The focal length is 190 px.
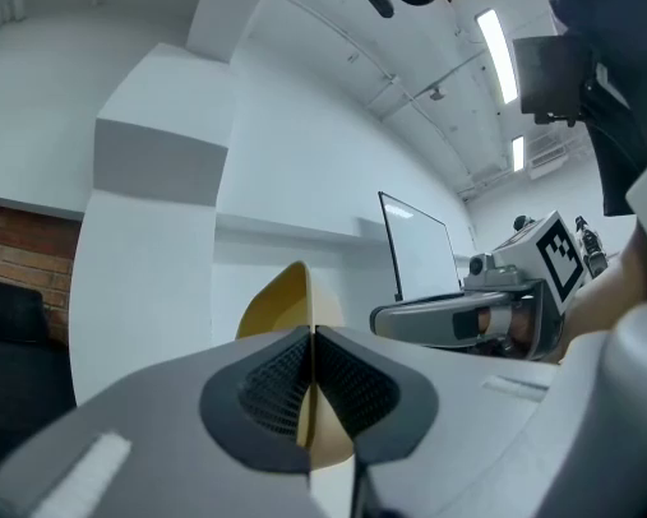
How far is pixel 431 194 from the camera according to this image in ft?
8.18

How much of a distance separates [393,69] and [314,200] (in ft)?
5.82

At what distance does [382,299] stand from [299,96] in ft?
5.38

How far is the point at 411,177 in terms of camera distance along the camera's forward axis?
6.763ft

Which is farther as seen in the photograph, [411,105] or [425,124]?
[425,124]

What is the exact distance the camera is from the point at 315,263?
108.3 centimetres

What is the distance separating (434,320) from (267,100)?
131.5cm

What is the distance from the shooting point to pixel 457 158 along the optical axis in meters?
2.76

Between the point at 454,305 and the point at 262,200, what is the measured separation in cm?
76.3

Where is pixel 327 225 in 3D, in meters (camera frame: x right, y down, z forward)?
(0.021, -0.173, 0.974)

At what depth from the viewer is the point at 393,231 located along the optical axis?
3.648 ft

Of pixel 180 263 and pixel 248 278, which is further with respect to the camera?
pixel 248 278

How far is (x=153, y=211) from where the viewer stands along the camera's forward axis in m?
0.44

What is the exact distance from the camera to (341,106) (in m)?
1.47

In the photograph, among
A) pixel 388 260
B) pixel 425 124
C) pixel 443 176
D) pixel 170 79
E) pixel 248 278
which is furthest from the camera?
pixel 443 176

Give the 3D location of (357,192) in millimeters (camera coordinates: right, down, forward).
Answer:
(239, -452, 1243)

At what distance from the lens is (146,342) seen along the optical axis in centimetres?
38.1
